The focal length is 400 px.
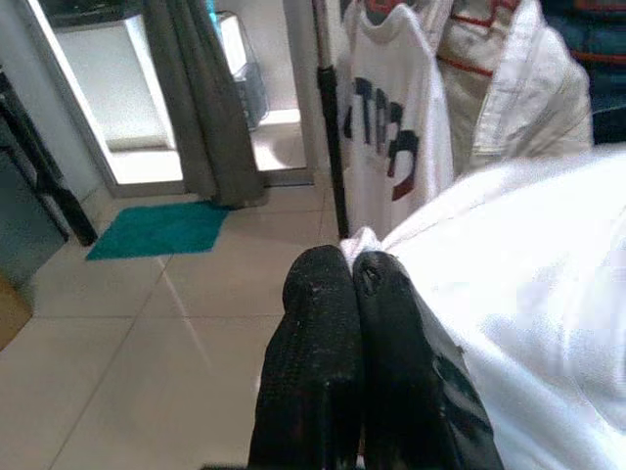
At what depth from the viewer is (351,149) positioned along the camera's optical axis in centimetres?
67.9

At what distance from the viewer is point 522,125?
1.556ft

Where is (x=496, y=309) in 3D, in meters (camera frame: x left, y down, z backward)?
(-0.043, 0.018, -0.097)

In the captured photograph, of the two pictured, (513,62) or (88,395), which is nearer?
(513,62)

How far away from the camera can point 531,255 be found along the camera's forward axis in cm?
10.4

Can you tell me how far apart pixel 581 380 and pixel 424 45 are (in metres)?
0.400

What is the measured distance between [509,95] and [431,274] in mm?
439

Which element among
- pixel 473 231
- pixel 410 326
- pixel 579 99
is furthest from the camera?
pixel 579 99

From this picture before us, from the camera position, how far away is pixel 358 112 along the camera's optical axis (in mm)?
633

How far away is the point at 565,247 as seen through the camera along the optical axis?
105 mm

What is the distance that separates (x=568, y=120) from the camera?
45.0 cm

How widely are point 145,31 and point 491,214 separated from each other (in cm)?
138.3

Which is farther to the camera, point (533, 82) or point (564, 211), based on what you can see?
point (533, 82)

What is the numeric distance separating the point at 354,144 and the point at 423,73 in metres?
0.254

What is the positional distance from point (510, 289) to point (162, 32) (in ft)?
4.420

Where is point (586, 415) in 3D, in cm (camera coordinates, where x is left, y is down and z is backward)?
(-5.5, 3.7, -8.1)

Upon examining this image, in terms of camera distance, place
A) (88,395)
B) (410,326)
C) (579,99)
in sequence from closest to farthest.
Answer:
(410,326)
(579,99)
(88,395)

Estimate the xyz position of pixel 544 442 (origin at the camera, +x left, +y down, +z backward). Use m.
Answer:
(-0.046, 0.041, -0.080)

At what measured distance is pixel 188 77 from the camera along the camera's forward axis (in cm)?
126.9

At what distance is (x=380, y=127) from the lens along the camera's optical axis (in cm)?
56.8

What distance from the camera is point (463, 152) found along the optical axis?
0.527 meters

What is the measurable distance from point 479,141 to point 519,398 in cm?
45.3

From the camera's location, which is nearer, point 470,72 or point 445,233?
point 445,233
